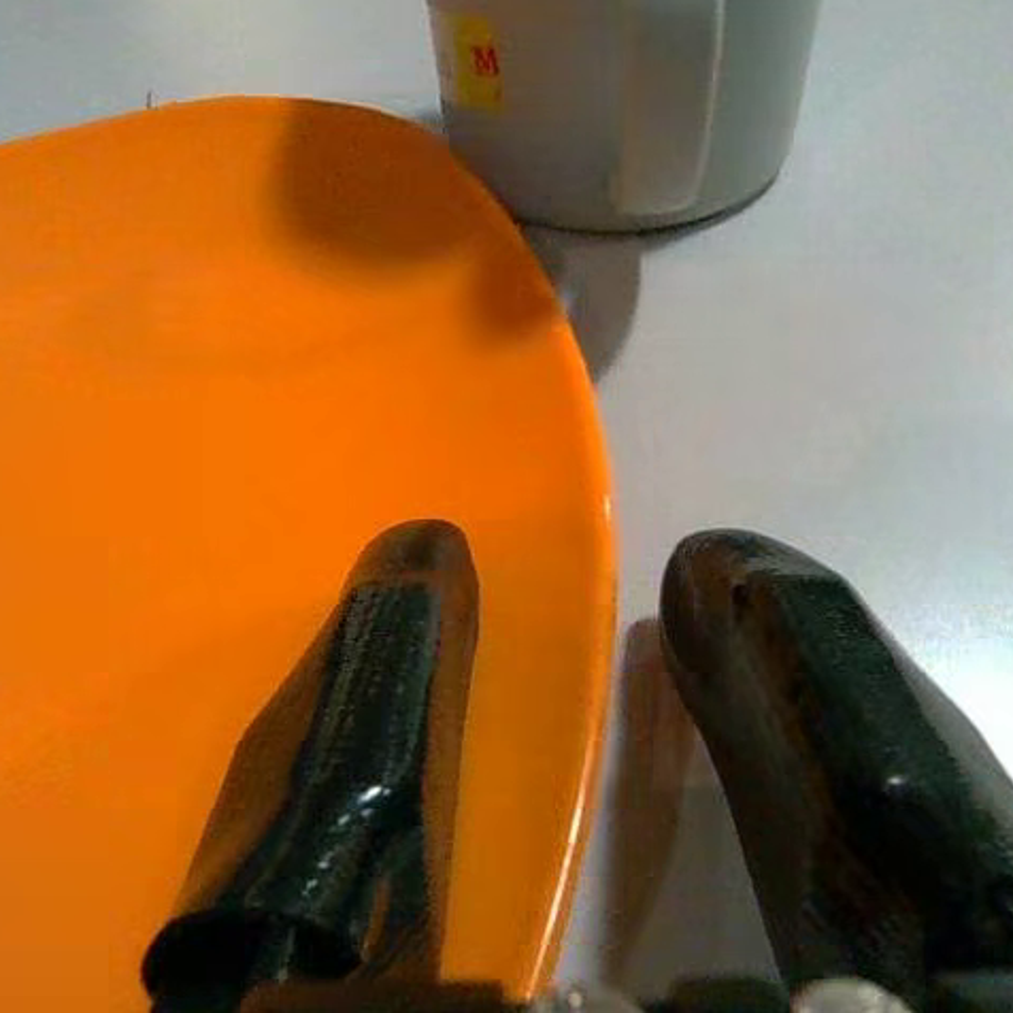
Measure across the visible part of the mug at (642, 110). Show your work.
Actual span ≈ 6.7 cm
Endpoints: (443, 110), (796, 110)
Span in pixels = 796 − 443 = 353 px
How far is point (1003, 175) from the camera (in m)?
0.170
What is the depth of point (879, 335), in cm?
14.3
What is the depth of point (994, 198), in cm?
16.5
